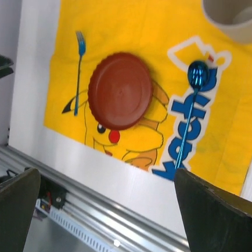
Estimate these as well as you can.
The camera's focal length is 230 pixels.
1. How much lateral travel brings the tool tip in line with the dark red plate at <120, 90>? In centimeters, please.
2.6 right
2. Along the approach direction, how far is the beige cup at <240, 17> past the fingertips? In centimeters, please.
31.7
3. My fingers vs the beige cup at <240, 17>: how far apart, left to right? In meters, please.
0.218 right
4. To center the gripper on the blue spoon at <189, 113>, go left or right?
right
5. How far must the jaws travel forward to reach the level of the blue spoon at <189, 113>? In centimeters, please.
24.0
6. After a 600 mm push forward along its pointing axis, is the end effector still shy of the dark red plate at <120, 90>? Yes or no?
no
